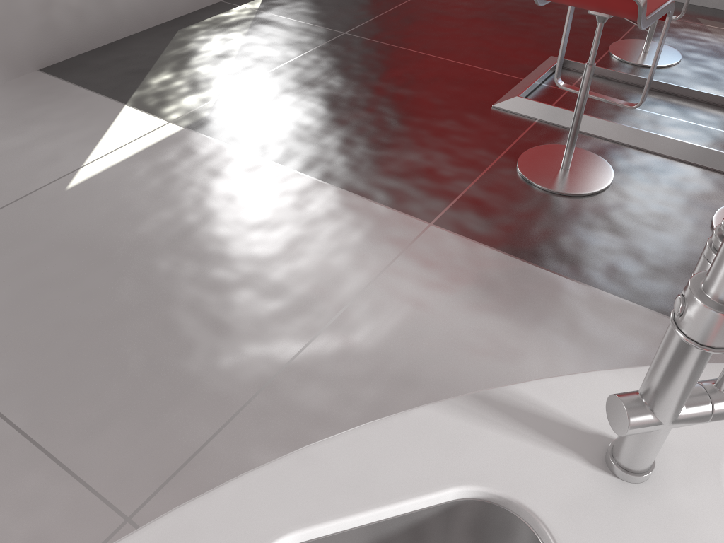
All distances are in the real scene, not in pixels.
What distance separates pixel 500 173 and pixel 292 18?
2260 millimetres

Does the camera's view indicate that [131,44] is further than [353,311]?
Yes

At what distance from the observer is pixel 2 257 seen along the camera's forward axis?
7.65 feet

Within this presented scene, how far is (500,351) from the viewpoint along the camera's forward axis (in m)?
1.98

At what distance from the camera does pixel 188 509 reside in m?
0.64

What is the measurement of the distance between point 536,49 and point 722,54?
1.12 m

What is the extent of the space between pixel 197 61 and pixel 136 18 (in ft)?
2.22

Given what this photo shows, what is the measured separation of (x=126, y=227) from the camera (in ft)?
8.11

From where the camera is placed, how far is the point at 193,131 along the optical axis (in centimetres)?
307

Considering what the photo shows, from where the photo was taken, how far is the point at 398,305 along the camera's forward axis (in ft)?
7.02

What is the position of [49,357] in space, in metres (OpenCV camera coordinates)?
(-0.98, 0.27, 1.96)

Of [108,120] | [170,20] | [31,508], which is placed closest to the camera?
[31,508]

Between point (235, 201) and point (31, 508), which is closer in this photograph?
point (31, 508)

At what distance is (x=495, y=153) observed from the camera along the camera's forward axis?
291 cm

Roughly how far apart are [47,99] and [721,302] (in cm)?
362

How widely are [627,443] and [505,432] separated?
0.13m

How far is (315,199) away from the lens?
103 inches

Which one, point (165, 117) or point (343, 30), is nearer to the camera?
point (165, 117)

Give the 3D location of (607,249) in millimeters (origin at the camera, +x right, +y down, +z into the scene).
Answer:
(930, -84, 2374)

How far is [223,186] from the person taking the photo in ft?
8.85

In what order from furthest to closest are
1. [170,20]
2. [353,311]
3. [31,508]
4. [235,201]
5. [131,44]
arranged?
1. [170,20]
2. [131,44]
3. [235,201]
4. [353,311]
5. [31,508]

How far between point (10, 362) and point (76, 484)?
0.54 m

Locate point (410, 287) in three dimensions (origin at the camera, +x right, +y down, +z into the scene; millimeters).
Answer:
(171, 56, 2210)
